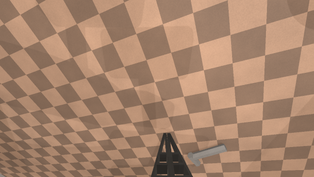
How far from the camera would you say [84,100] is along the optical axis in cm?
15.7

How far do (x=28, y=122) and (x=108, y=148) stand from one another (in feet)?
0.402

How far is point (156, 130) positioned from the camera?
0.165 m

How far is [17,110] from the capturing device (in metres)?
0.185

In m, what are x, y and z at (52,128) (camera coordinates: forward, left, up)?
(0.195, 0.154, -0.059)

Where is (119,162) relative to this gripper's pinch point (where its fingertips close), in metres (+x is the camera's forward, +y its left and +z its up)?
(0.066, 0.073, -0.068)

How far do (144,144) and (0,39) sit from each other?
0.632ft

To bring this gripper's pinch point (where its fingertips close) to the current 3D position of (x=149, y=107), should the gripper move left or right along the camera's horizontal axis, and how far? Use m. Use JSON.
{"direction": "left", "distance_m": 0.020}

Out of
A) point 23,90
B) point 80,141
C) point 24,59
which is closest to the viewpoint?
point 24,59

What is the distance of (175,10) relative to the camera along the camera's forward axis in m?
0.097

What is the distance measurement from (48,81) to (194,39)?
0.162 meters

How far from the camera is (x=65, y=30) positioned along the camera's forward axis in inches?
4.61

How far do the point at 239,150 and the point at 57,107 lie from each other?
234mm

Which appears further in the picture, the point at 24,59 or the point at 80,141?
the point at 80,141

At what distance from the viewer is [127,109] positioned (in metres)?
0.154

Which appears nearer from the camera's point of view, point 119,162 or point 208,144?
point 208,144

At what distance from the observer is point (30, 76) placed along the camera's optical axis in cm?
14.9

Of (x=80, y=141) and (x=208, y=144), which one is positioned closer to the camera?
(x=208, y=144)

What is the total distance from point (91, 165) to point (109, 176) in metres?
0.040

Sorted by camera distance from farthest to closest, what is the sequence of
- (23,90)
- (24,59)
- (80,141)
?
(80,141)
(23,90)
(24,59)

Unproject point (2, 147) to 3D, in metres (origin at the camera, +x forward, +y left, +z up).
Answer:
(0.248, 0.289, -0.110)

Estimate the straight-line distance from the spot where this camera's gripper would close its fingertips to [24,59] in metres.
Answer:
0.172

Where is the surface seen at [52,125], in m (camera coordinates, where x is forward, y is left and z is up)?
(0.190, 0.150, -0.052)

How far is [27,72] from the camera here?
0.147m

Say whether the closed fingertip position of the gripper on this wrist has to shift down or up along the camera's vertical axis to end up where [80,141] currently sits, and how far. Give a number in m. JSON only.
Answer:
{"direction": "down", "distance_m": 0.027}

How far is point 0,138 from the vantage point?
0.232 metres

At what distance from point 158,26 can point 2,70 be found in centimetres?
18.7
